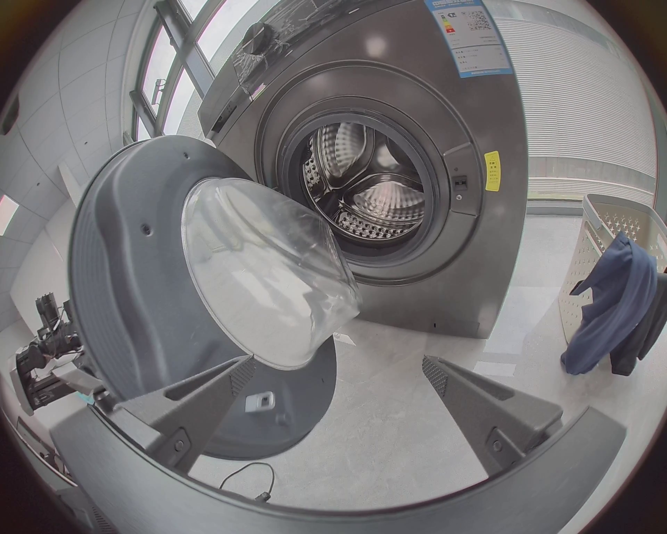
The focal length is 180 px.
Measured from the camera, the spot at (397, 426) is 36.0 cm away.
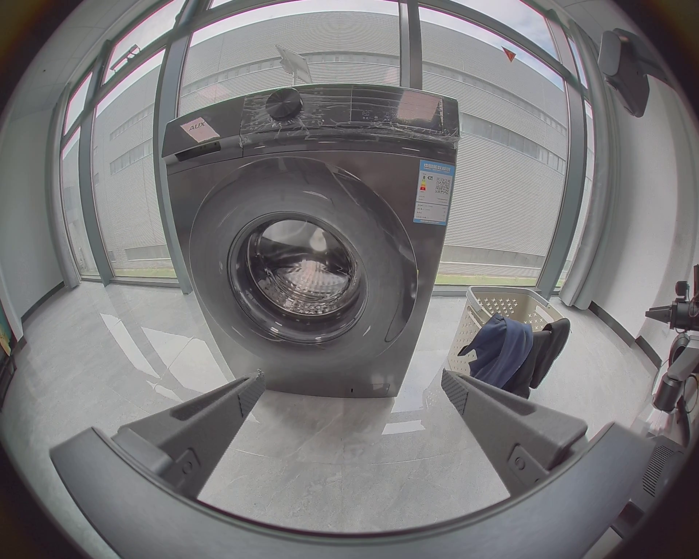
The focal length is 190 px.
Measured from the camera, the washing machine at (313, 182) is 26.0 cm away.
